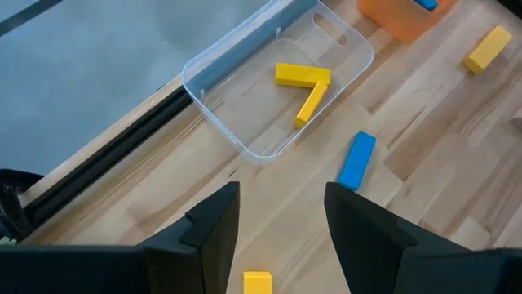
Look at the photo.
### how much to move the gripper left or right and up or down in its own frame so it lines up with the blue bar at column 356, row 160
Right by 10.9 cm, down by 7.4 cm.

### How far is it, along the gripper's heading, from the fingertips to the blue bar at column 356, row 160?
21.8 cm.

